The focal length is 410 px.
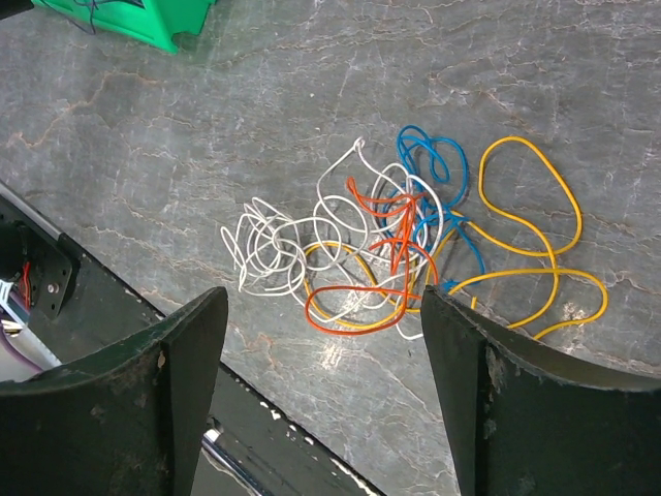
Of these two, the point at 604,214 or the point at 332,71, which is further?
the point at 332,71

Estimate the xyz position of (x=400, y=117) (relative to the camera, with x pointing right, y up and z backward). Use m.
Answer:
(0.047, 0.086, -0.263)

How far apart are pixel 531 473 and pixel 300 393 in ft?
0.768

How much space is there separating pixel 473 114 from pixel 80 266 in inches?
15.45

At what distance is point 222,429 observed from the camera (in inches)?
12.58

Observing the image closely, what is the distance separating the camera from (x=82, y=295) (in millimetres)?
405

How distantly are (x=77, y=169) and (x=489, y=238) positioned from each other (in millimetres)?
410

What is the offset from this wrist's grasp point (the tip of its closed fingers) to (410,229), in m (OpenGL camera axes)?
(0.052, 0.030, -0.099)

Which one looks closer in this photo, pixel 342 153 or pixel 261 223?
pixel 342 153

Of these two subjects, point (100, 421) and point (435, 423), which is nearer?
point (100, 421)

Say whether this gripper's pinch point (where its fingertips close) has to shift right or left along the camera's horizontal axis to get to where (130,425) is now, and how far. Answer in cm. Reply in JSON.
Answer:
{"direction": "left", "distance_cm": 3.5}

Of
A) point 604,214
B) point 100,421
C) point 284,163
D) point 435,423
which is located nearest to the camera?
point 100,421

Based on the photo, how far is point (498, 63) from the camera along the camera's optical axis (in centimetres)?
23.6

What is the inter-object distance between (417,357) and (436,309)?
0.133m

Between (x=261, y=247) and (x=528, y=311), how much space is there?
0.604ft

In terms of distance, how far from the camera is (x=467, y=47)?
9.63 inches

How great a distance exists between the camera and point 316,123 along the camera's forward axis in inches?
11.44

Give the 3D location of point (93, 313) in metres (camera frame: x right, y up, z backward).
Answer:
(-0.233, -0.064, -0.396)

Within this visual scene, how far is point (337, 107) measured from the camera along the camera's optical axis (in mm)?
283

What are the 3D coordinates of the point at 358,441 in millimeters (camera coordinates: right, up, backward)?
(20, -129, -269)

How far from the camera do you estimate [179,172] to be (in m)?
0.351

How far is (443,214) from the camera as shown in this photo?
24.0cm

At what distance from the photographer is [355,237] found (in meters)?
0.273

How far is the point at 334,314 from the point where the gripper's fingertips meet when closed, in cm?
13.4

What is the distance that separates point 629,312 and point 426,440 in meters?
0.135

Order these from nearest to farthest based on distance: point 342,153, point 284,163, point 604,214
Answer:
point 604,214 < point 342,153 < point 284,163

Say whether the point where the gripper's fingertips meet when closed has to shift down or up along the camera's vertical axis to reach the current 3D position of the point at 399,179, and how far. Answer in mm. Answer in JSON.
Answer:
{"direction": "up", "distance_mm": 63}
